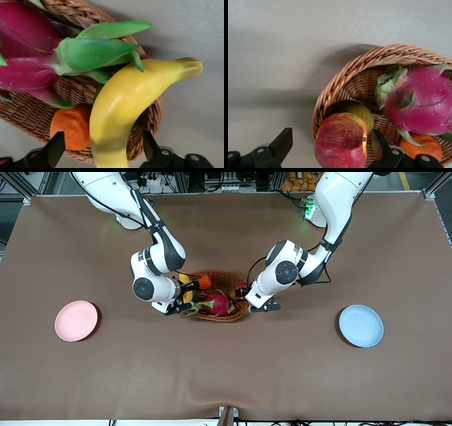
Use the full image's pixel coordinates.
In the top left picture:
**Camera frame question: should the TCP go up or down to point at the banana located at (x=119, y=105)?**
up

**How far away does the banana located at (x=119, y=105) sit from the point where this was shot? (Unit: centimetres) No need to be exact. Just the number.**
11

